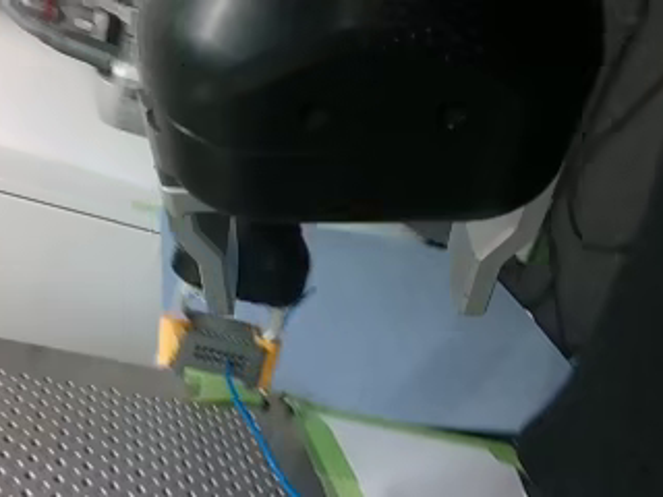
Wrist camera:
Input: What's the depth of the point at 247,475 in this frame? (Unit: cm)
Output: ~54 centimeters.
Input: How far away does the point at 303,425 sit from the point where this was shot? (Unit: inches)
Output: ~26 inches.
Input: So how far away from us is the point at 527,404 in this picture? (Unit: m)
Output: ~0.91 meters.
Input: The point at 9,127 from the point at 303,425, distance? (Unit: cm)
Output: ~88 centimeters.
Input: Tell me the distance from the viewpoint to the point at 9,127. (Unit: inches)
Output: ~47 inches.
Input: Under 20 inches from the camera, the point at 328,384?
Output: No.
